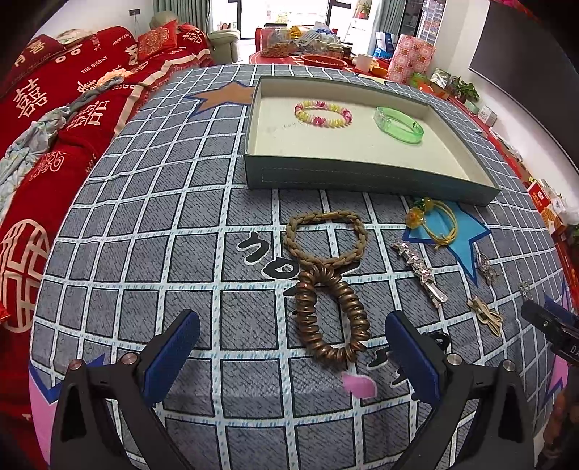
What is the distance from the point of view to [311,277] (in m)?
0.135

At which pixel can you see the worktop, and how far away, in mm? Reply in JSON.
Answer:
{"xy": [144, 253], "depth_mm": 141}

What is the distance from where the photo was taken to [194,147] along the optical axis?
205 millimetres

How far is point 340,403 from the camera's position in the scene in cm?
10.3

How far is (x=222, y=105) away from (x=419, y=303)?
0.330 m

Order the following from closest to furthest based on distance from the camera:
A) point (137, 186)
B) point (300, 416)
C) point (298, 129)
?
point (300, 416)
point (137, 186)
point (298, 129)

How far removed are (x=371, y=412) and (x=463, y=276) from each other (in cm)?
13.5

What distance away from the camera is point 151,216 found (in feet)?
0.520

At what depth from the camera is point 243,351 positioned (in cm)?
11.6

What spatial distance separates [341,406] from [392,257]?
110 millimetres

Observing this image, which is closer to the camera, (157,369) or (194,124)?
(157,369)

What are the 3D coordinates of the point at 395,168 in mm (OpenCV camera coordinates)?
(83, -63, 157)

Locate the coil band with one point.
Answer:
(330, 318)

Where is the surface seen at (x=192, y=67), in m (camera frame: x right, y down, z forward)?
(-0.817, -1.482, 1.250)

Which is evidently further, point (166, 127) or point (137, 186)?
point (166, 127)

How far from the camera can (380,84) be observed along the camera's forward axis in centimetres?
38.7

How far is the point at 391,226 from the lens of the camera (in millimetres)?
170

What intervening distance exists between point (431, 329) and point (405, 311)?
26mm

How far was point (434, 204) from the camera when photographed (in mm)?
182
